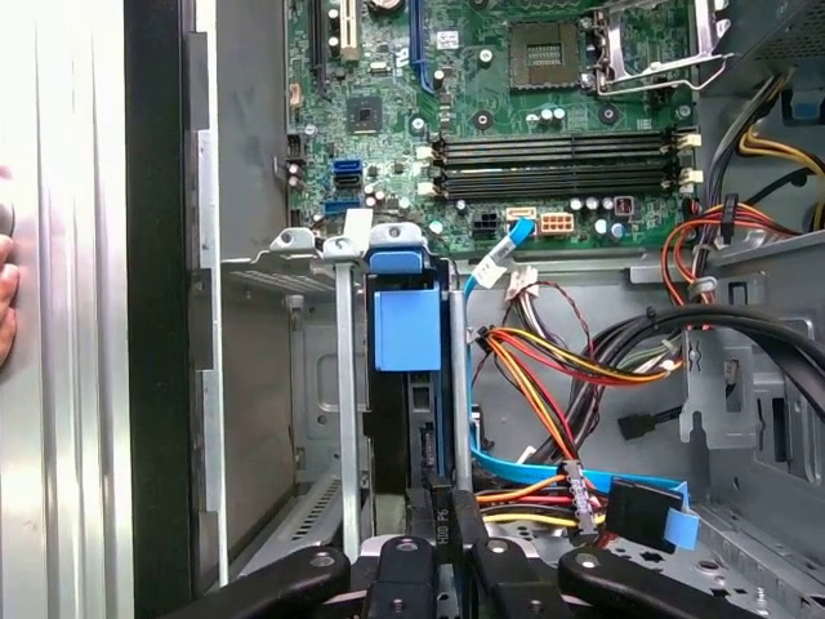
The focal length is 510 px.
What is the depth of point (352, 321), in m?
0.17
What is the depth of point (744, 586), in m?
0.20
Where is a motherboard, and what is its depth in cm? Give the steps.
Location: (454, 116)
Endpoints: (289, 127), (691, 127)
Apparent size = 691 - 289 = 402 px
Actual size ~ 23.6 cm
Distance from the camera = focal length * actual size / apparent size = 510 * 23.6 / 402 = 29.9 cm
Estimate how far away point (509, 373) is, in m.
0.26
